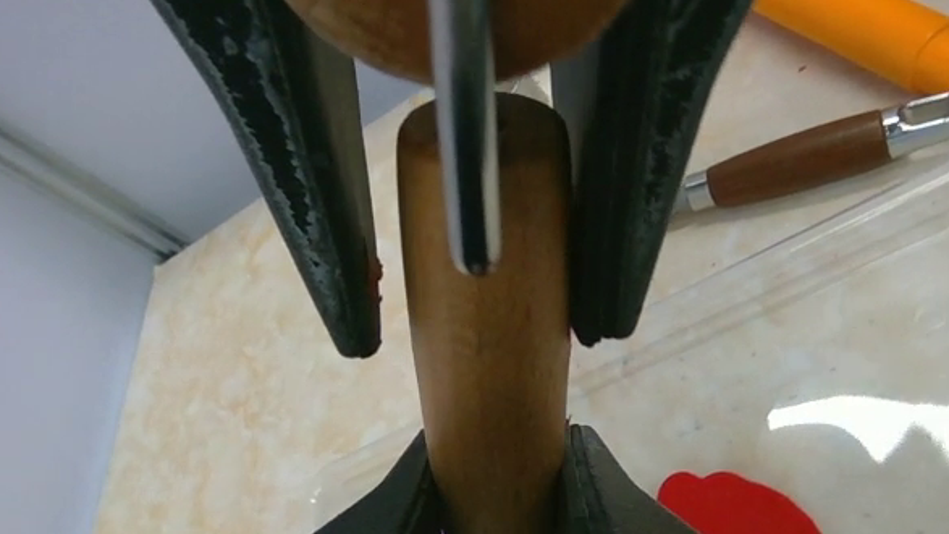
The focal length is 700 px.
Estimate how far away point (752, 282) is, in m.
0.32
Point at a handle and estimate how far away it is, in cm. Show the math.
Location: (835, 151)
Edge pixels: (789, 136), (805, 188)
Size in the image = √((805 - 789)² + (188 - 136)²) = 54 px
Actual size ≈ 2.5 cm
Depth = focal length · actual size / size in the image = 700 · 2.5 / 54 = 32.4 cm
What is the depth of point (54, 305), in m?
0.62
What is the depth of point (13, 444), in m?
0.55
